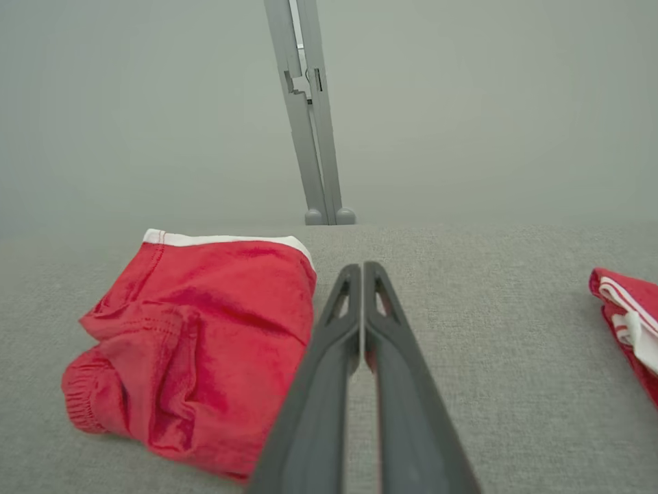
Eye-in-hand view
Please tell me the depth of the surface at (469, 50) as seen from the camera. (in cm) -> about 50.5 cm
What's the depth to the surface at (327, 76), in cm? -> about 57.1 cm
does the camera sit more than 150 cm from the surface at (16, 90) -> no
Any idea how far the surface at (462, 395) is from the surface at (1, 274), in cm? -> about 51.5 cm
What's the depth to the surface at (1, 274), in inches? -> about 16.1 in
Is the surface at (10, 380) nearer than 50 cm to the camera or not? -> yes
